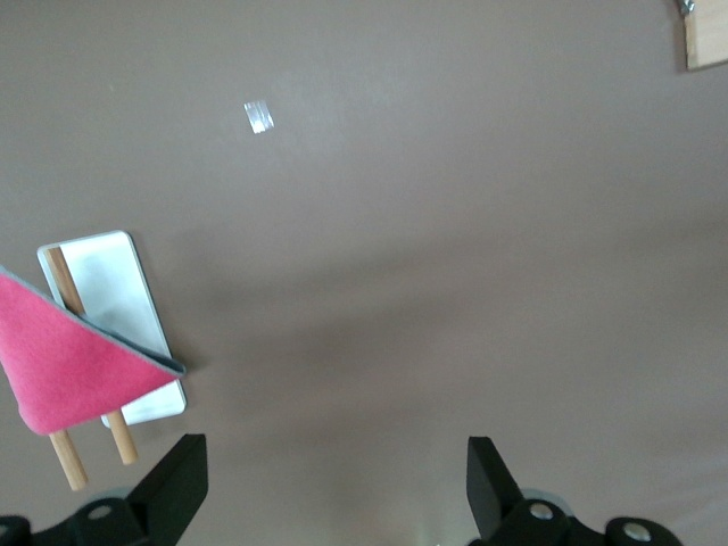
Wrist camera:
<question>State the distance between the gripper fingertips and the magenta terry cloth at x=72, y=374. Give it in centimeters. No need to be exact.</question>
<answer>approximately 38 centimetres</answer>
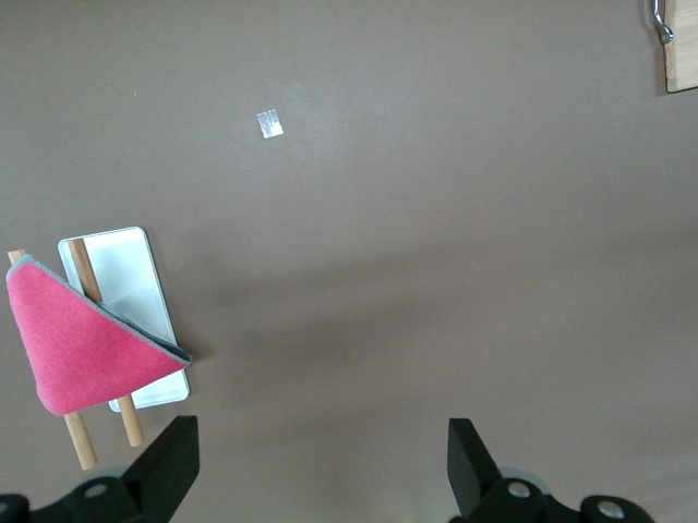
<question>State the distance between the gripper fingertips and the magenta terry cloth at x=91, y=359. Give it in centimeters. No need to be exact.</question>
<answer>approximately 37 centimetres</answer>
